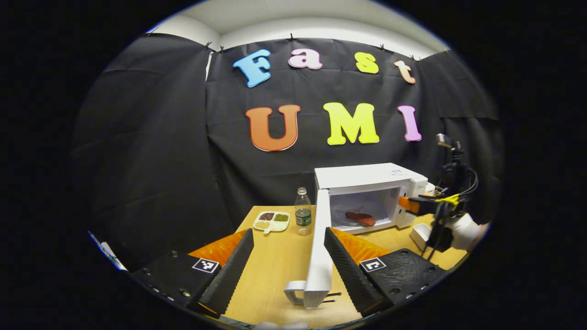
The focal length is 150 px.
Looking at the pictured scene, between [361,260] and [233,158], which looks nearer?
[361,260]

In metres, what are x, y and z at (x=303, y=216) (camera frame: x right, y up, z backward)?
(0.039, -0.192, -0.479)

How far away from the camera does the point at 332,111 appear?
77.0 centimetres

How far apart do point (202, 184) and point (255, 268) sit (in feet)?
1.873

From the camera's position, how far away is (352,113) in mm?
772

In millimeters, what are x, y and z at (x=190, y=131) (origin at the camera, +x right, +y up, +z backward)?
(-537, 214, -616)

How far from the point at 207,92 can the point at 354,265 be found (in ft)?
3.421

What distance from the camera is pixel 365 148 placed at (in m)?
0.787

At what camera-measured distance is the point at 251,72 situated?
701 millimetres

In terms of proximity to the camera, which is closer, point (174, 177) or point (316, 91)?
point (174, 177)

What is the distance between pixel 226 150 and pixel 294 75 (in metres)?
0.648

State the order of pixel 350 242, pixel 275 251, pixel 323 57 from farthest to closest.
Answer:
pixel 323 57 > pixel 275 251 > pixel 350 242

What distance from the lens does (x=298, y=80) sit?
2.407ft

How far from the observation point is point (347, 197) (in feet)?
2.109

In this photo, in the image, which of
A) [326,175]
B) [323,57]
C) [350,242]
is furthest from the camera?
[323,57]

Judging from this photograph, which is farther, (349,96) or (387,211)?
(349,96)

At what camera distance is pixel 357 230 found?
17.52 inches

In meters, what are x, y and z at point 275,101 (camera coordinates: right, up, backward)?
(-0.095, 0.422, -0.753)

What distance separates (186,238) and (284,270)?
1.970ft

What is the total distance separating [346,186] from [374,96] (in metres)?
0.784

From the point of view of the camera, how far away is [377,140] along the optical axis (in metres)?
0.780

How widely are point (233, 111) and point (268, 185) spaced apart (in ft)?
1.731

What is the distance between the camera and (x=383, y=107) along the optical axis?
2.428 feet
